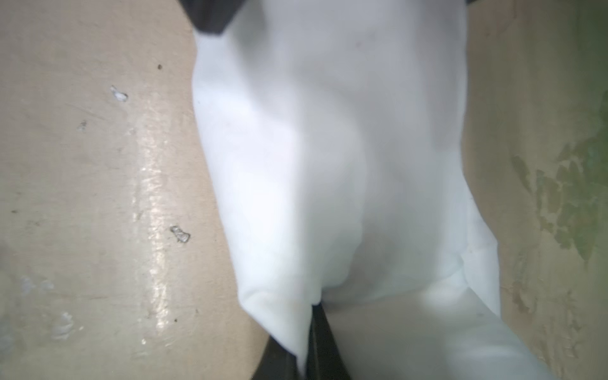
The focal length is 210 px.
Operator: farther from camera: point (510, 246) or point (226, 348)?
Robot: I'd go with point (510, 246).
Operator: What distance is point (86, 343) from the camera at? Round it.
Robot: 4 in from the camera.
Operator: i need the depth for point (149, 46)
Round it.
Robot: Depth: 5 in.
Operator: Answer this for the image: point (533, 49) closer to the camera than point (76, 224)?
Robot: no
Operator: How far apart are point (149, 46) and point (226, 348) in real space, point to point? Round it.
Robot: It's about 7 in.
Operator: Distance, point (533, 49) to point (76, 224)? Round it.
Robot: Best guess: 14 in.
